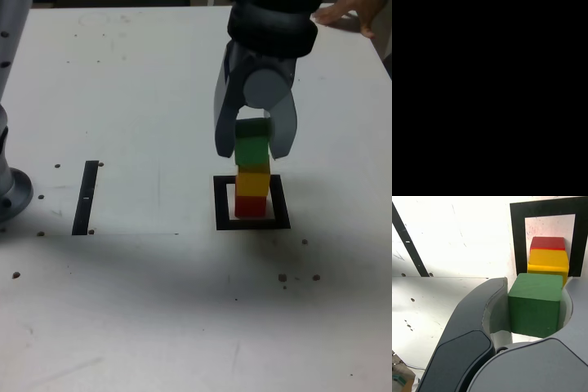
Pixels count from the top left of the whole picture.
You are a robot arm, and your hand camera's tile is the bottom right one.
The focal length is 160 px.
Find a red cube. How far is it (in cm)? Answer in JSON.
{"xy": [547, 242], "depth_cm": 19.6}
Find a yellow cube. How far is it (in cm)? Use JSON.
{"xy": [548, 263], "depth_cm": 15.6}
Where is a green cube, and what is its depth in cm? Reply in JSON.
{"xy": [536, 303], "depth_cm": 11.3}
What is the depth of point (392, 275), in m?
0.322
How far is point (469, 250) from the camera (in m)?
0.249
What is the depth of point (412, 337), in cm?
47.1
